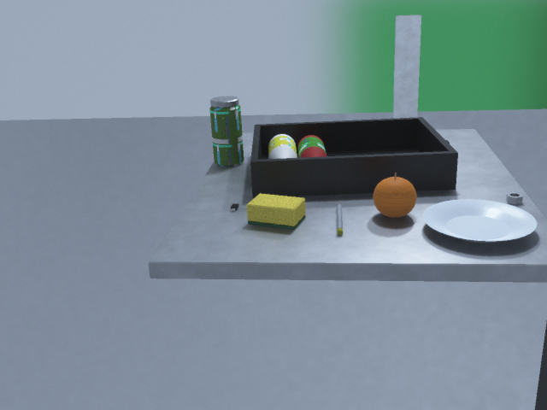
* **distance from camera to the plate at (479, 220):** 3.4 feet
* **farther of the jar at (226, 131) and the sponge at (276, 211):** the jar
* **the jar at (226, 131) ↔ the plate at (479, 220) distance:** 1.9 feet
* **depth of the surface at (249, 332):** 8.0 feet
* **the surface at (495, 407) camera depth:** 6.5 feet
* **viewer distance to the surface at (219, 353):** 7.6 feet
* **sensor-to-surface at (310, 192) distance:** 4.0 feet
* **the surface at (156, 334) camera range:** 8.1 feet
